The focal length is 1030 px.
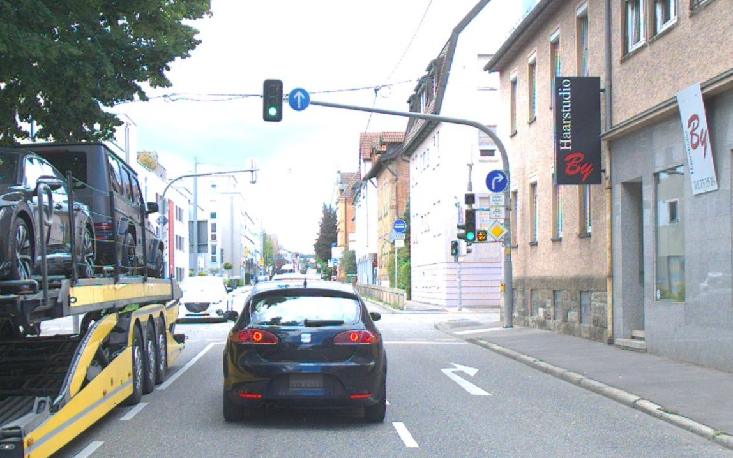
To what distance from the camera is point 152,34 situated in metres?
19.5

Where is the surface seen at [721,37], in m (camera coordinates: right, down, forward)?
(5.08, -2.61, 15.01)

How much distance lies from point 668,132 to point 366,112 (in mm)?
11683

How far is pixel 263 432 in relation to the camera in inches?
392

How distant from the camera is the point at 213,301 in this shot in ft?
107

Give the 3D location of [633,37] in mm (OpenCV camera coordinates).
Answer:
(4932, -3354, 19323)

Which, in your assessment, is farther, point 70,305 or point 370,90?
point 370,90

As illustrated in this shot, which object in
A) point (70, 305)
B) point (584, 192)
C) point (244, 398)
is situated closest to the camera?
point (70, 305)

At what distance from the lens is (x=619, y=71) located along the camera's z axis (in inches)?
770

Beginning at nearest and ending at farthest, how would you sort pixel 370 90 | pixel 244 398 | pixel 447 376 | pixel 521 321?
pixel 244 398
pixel 447 376
pixel 521 321
pixel 370 90

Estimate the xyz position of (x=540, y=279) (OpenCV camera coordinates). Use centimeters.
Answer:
(434, 120, 2588)

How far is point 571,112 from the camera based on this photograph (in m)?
20.2

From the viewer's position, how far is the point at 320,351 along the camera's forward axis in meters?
10.1

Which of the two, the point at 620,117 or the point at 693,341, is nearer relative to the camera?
the point at 693,341

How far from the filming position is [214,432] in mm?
9991

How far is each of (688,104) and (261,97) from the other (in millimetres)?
14126

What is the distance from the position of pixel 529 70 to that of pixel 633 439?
60.1 ft

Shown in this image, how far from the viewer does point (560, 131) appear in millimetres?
20229

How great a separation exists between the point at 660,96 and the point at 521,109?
10856mm

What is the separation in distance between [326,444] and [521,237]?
64.2ft

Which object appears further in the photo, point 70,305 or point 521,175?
point 521,175

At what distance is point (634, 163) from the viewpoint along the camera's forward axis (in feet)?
61.4

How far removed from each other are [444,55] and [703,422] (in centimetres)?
3650
